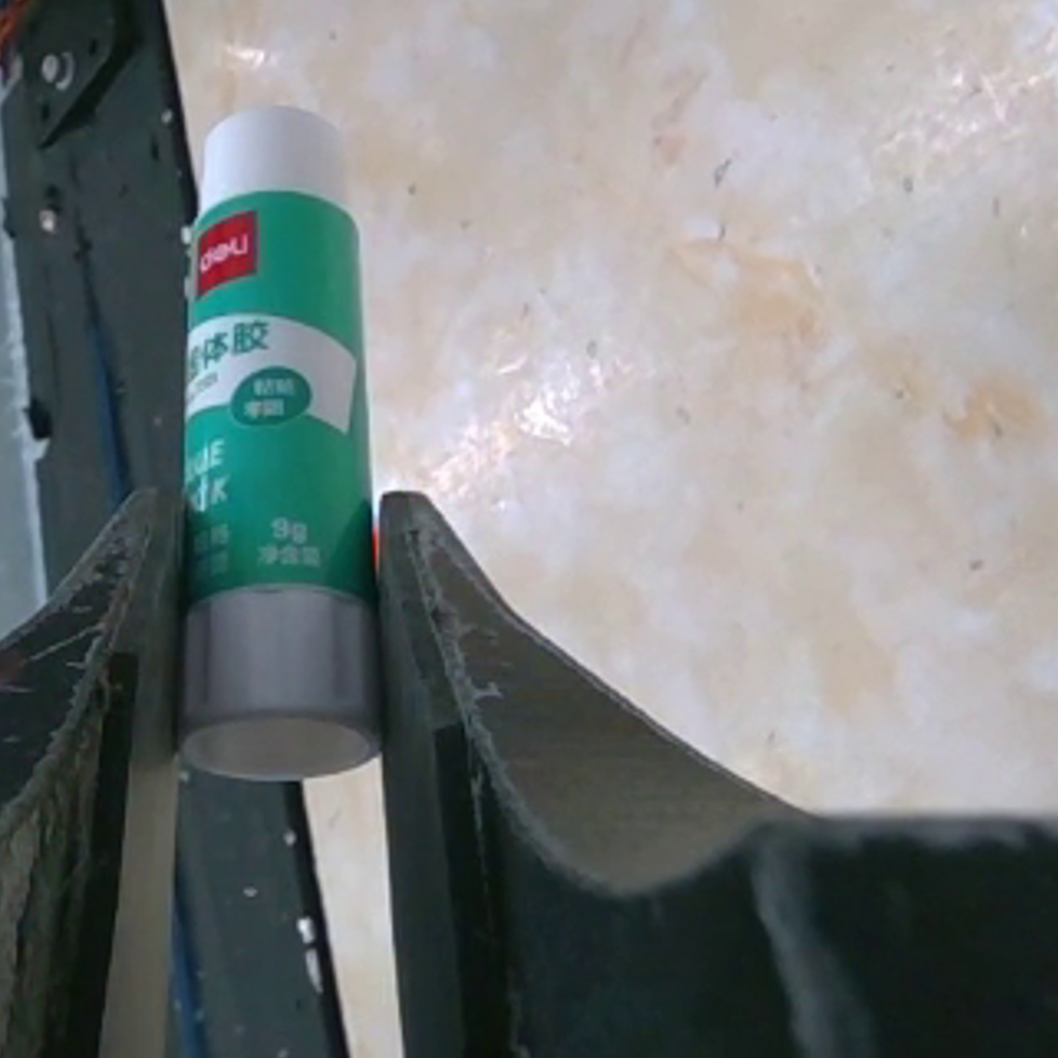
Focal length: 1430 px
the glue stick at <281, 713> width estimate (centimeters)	2
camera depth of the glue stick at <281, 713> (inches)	5
